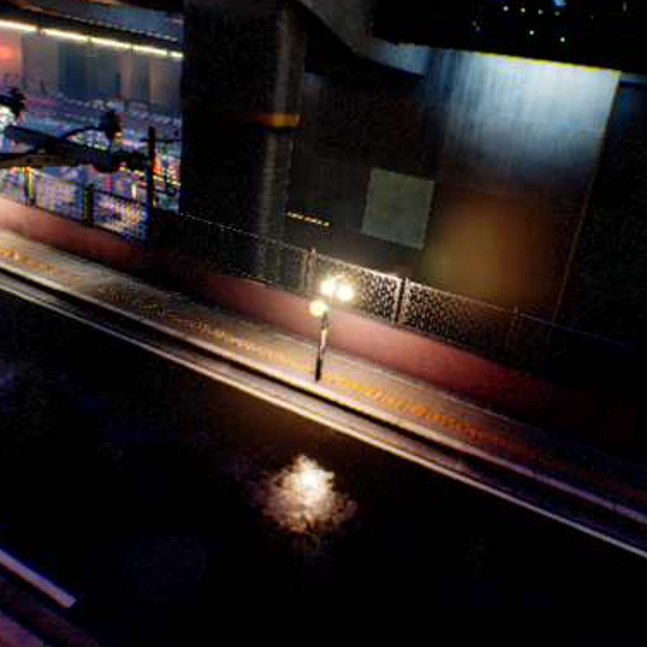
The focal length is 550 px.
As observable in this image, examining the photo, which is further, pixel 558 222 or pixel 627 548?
pixel 558 222

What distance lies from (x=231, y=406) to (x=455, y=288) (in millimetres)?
14454

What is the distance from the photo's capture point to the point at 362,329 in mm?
13113

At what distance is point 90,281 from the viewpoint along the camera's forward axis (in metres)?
15.9

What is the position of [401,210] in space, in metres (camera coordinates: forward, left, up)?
(23.50, -3.51, 4.95)

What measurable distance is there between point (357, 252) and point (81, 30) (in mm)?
15820

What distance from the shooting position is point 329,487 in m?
9.48

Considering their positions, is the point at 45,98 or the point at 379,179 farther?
the point at 45,98

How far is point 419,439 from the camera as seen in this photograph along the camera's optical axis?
428 inches

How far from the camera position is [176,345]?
44.2 feet

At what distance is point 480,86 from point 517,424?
1453 centimetres

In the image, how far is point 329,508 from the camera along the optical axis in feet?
29.7

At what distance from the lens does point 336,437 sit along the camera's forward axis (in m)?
10.8

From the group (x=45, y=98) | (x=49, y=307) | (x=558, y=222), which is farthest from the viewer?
(x=45, y=98)

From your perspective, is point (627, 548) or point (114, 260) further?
point (114, 260)

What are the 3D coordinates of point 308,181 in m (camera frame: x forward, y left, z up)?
(25.46, 0.57, 6.66)

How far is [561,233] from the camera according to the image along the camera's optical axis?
20.3 metres

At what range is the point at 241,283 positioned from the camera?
1458 cm

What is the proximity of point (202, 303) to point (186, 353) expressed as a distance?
8.16ft

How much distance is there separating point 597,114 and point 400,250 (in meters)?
9.64

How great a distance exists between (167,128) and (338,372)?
124 ft

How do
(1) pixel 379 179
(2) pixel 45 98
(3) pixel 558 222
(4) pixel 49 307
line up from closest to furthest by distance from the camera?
(4) pixel 49 307 < (3) pixel 558 222 < (1) pixel 379 179 < (2) pixel 45 98

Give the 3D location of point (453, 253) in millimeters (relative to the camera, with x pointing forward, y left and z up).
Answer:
(22864, -5633, 2994)
